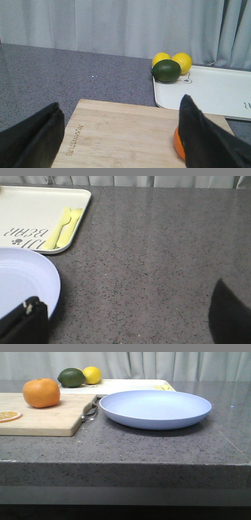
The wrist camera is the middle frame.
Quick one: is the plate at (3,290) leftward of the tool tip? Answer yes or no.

yes

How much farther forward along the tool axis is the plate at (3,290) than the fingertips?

236 millimetres

